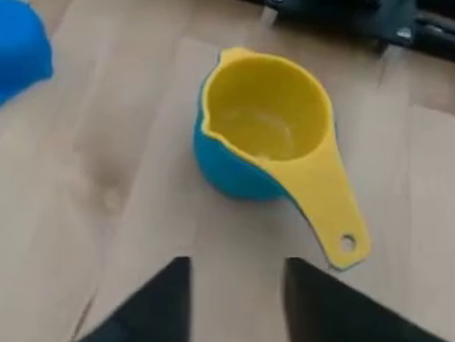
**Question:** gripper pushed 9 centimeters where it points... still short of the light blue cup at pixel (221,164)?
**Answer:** yes

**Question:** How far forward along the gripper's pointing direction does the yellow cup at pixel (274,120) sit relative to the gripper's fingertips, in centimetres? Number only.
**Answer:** 19.4

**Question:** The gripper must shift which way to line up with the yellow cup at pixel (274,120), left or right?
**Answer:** right

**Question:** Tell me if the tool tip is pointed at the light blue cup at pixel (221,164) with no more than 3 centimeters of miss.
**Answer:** yes

